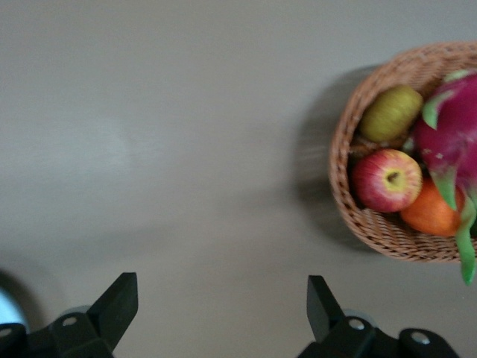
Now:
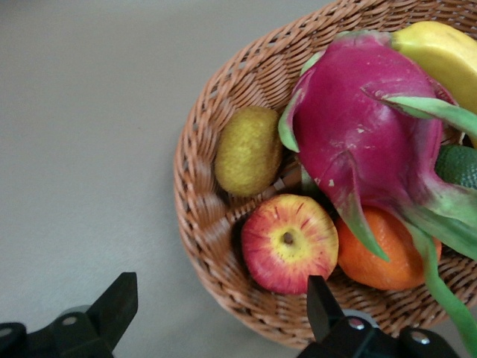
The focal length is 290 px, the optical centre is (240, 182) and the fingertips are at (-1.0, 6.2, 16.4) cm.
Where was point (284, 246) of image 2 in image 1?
[386, 180]
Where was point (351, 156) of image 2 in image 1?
[465, 145]
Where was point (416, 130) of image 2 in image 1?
out of view
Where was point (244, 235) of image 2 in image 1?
[367, 163]
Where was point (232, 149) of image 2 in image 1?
[389, 108]
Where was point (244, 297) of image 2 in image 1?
[350, 198]
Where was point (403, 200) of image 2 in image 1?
[475, 183]
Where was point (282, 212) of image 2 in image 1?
[399, 160]
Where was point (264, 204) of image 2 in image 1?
[387, 151]
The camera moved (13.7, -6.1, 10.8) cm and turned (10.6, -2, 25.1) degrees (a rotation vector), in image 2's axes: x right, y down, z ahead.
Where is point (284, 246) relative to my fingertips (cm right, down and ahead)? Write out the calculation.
In image 1: (386, 180)
Lens distortion: small
Without the rotation = (386, 180) rotated by (-10.6, 2, -25.1) degrees = (395, 167)
Shift in x = 395 - 284 = 111 px
Pixels from centre = 395 - 240 = 155 px
Depth = (focal length * move right - pixels from centre * move ahead) / shift = (290 * 13.7 - 155 * 10.8) / 111 = (3973 - 1674) / 111 = 2299 / 111 = 20.7 cm
Right of the camera = (x - centre x) * depth / focal length = (284 - 240) * 20.7 / 290 = 3.1 cm
Down from the camera = (y - centre y) * depth / focal length = (246 - 182) * 20.7 / 290 = 4.6 cm
Offset = (right, down, depth) - fingertips = (3.1, 4.6, 20.7) - (-1.0, 6.2, 16.4) = (4.1, -1.6, 4.3) cm
Between the fingers? no
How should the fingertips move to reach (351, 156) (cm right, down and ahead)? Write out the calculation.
In image 1: (465, 145)
Lens distortion: small
Without the rotation = (465, 145) rotated by (-10.6, 2, -25.1) degrees = (447, 104)
Shift in x = 447 - 351 = 96 px
Pixels from centre = 447 - 240 = 207 px
Depth = (focal length * move right - pixels from centre * move ahead) / shift = (290 * 13.7 - 207 * 10.8) / 96 = (3973 - 2235.6) / 96 = 1737.4 / 96 = 18.1 cm
Right of the camera = (x - centre x) * depth / focal length = (351 - 240) * 18.1 / 290 = 6.9 cm
Down from the camera = (y - centre y) * depth / focal length = (156 - 182) * 18.1 / 290 = -1.6 cm
Offset = (right, down, depth) - fingertips = (6.9, -1.6, 18.1) - (-1.0, 6.2, 16.4) = (7.9, -7.8, 1.7) cm
Between the fingers? no
